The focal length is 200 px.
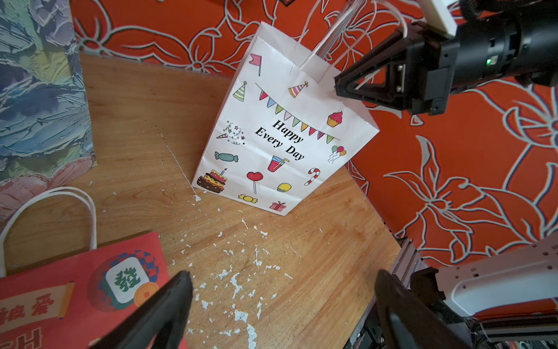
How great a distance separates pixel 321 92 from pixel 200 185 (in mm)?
264

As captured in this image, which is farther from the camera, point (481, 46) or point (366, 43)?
point (366, 43)

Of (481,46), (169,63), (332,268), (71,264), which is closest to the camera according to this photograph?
(481,46)

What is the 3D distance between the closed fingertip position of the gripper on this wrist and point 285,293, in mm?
305

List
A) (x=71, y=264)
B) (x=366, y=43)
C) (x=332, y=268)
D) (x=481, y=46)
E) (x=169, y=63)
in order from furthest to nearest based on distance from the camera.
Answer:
1. (x=366, y=43)
2. (x=169, y=63)
3. (x=332, y=268)
4. (x=71, y=264)
5. (x=481, y=46)

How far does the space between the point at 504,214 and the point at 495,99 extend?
0.291 m

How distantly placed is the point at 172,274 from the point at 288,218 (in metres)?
0.249

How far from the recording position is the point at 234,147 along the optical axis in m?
0.316

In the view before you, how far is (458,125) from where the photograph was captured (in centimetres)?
56.4

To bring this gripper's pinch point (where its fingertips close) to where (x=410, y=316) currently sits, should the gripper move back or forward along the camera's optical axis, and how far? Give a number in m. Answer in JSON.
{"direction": "back", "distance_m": 0.027}

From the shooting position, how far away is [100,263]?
241 mm

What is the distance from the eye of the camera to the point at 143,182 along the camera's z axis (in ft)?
1.075

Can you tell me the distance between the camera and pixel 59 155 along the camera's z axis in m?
0.237

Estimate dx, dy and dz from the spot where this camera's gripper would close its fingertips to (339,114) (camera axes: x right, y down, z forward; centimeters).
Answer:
(8.0, -12.2, 17.9)

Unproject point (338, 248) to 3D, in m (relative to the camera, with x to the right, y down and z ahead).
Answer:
(0.139, 0.185, 0.488)

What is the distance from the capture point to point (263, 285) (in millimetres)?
341

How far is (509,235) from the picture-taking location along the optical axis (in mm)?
529

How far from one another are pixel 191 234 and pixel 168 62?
45.3 centimetres

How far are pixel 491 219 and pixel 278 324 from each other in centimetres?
64.5

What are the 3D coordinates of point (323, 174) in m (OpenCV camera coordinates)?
(0.073, 0.009, 0.347)

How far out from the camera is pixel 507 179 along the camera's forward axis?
20.23 inches

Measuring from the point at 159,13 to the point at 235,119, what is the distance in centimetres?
37.1

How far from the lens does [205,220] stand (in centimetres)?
34.8

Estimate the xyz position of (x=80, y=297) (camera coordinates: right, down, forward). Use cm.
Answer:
(-22.5, 13.5, 21.8)

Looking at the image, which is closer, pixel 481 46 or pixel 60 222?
pixel 481 46

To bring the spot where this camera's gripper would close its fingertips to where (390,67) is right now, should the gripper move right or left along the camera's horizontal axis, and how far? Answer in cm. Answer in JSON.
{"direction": "right", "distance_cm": 11.9}

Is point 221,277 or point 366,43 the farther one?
point 366,43
